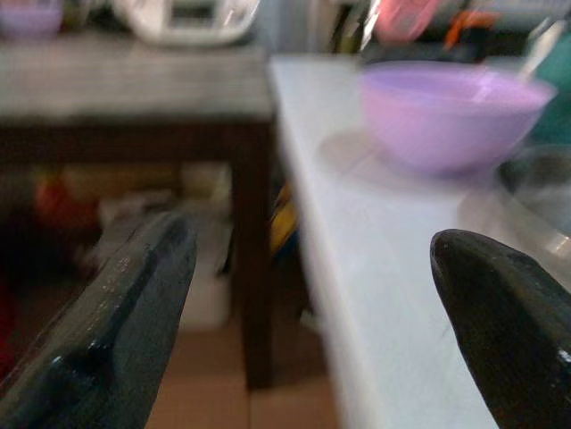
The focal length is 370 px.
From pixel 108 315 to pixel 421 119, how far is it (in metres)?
0.236

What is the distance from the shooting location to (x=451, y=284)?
9.0cm

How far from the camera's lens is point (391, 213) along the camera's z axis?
243mm

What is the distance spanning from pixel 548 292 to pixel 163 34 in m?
0.814

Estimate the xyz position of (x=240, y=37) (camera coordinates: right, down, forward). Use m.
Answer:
(-0.103, -0.364, 0.751)

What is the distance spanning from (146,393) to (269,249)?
0.545 m

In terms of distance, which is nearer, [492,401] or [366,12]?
[492,401]

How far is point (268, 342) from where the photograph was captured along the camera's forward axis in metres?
0.766

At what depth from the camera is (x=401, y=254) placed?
20.6 centimetres

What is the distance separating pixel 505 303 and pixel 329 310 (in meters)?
0.123

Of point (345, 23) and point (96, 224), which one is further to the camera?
point (96, 224)

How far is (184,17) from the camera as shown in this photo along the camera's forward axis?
72.9 cm

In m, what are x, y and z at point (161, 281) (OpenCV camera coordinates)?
(-0.027, 0.014, 0.075)

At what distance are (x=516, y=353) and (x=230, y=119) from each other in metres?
0.432

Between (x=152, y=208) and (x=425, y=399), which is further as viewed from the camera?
(x=152, y=208)

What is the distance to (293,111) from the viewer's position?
430 millimetres

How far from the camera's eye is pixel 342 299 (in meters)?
0.181

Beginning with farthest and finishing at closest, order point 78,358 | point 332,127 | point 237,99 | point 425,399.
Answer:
point 237,99
point 332,127
point 425,399
point 78,358

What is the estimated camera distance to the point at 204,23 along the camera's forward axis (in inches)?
28.77

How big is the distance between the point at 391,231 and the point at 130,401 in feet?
0.606

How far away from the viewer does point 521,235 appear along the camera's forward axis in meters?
0.199

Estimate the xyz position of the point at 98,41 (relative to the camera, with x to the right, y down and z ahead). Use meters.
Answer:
(-0.422, -0.378, 0.794)

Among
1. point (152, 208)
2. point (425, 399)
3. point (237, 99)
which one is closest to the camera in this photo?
point (425, 399)
